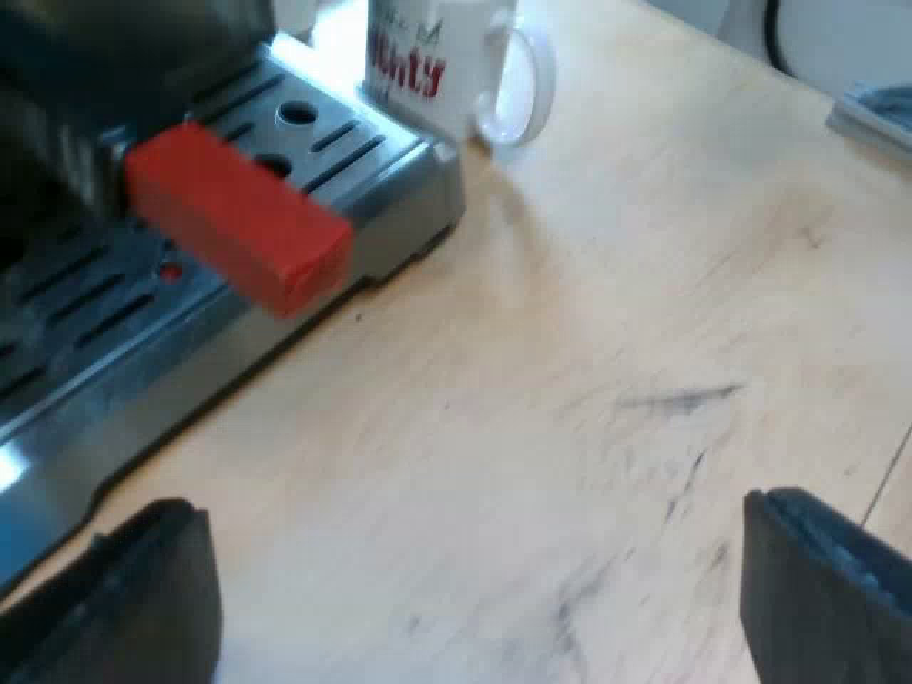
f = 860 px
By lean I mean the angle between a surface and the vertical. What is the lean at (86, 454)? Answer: 7°
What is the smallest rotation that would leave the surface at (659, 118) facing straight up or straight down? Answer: 0°
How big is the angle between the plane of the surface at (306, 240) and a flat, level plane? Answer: 5°
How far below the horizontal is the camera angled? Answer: 49°
